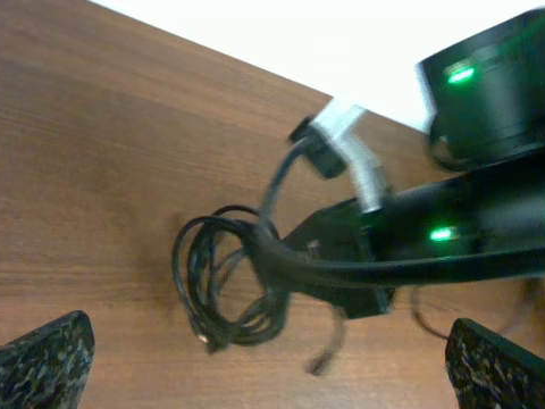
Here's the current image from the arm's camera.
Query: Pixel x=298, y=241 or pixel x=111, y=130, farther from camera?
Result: Pixel x=111, y=130.
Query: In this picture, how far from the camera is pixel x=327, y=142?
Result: 9.3 in.
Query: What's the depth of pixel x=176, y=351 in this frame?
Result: 15.6 in.
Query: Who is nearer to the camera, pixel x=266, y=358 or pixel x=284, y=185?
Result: Pixel x=266, y=358.
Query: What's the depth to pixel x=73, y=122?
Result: 17.5 in.
